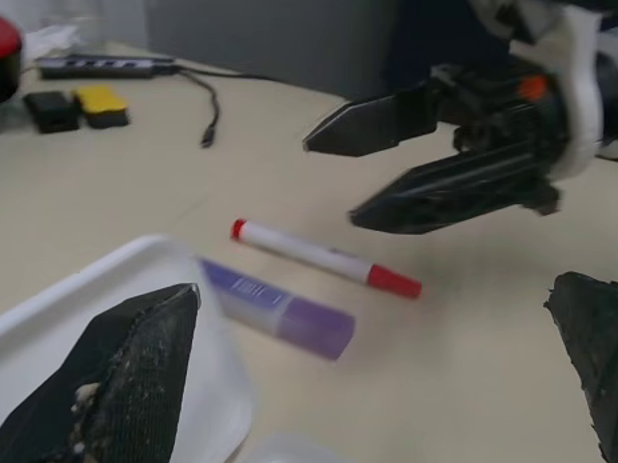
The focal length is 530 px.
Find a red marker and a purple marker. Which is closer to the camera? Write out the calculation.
Red marker: pixel (325, 258), depth ≈ 32.3 cm
Purple marker: pixel (278, 308), depth ≈ 27.1 cm
Compare the depths: 27.1 < 32.3
Answer: purple marker
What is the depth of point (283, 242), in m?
0.33
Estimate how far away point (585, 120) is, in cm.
21.5
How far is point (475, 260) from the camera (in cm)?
34.8
